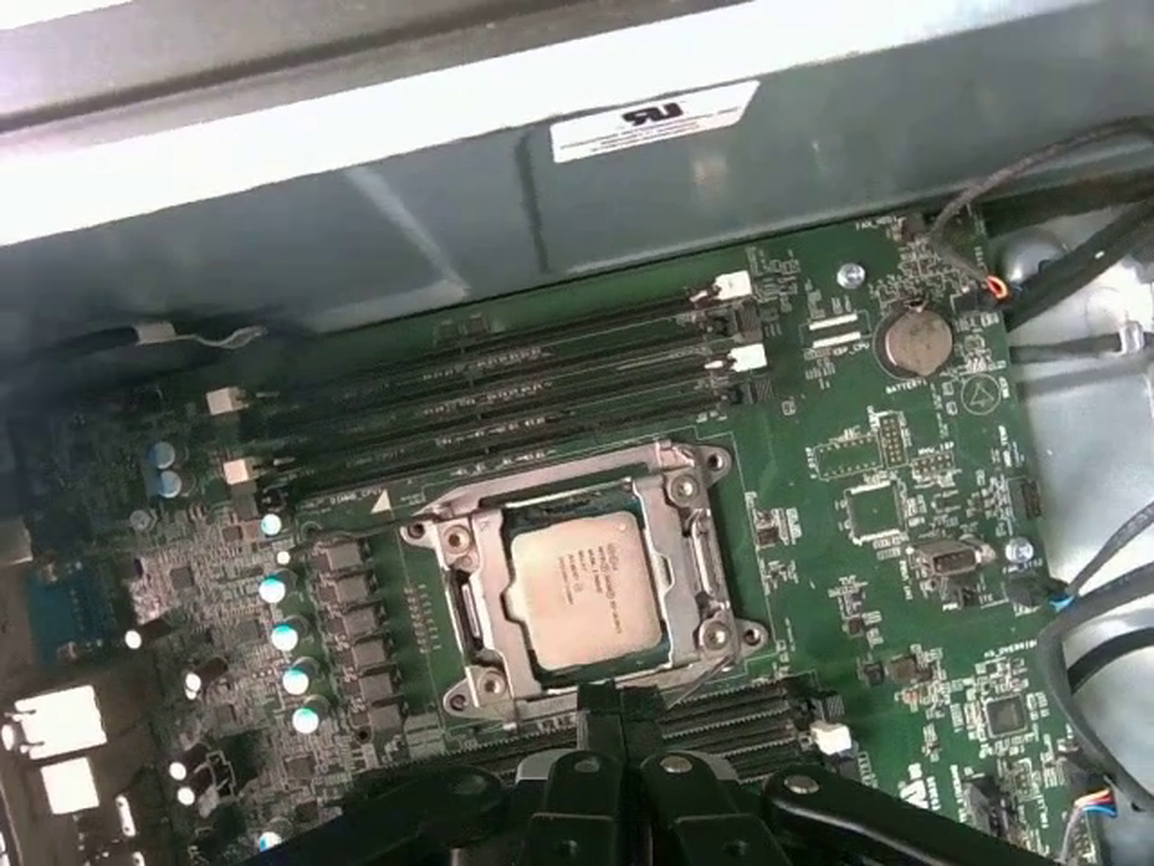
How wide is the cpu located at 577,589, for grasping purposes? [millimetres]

44 mm

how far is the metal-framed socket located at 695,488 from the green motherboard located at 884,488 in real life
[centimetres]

6.2 cm

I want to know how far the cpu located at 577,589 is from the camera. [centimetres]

21.5 cm

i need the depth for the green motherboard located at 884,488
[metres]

0.223 m

